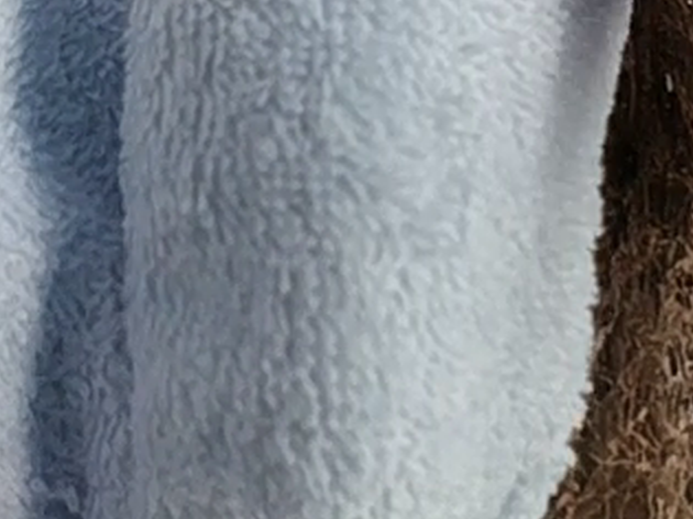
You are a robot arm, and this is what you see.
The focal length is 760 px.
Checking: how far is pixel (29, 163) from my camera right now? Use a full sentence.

The range from the camera to pixel (29, 163) is 9.3 cm.

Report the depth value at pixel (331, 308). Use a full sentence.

Pixel (331, 308) lies at roughly 7.5 cm from the camera.

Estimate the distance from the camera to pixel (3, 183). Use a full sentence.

Pixel (3, 183) sits 9.1 cm from the camera.

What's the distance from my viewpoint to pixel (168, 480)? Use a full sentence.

In this image, the depth of pixel (168, 480) is roughly 8.0 cm.

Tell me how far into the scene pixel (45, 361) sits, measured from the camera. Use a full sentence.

The picture puts pixel (45, 361) at a depth of 9.2 cm.

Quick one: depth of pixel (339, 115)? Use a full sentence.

The camera sees pixel (339, 115) at a depth of 7.5 cm.

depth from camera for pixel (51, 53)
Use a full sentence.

The depth at pixel (51, 53) is 9.4 cm.

